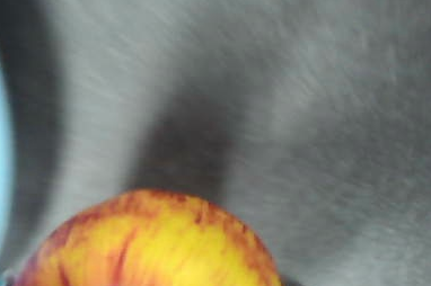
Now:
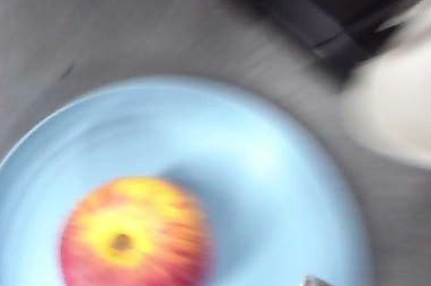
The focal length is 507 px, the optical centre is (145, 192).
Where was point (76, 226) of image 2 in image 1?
moved
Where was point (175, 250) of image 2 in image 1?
moved
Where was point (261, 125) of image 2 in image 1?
out of view
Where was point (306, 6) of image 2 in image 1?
out of view
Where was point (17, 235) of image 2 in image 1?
out of view
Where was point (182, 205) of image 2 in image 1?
moved
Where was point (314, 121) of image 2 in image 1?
out of view
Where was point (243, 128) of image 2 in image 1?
out of view
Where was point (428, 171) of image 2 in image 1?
out of view
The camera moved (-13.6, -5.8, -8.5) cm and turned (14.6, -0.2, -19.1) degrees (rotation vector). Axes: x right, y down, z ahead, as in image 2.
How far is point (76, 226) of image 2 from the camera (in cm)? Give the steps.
Same point in image 1: it moved, so can't triangulate
Estimated depth: about 21.8 cm
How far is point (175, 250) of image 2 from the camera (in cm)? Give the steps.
Same point in image 1: it moved, so can't triangulate
Estimated depth: about 20.7 cm
